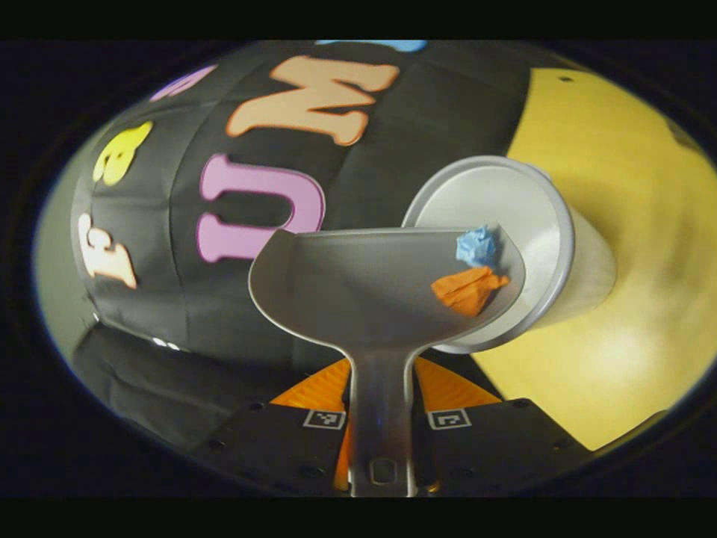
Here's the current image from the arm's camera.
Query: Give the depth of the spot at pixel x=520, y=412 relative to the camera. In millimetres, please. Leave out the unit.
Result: 56
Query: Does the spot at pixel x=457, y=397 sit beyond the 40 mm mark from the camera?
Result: yes
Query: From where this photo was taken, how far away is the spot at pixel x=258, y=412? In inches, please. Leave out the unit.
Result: 2.7
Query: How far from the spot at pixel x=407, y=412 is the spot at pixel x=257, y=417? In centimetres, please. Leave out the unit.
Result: 6.1
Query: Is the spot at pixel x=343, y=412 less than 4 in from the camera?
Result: yes
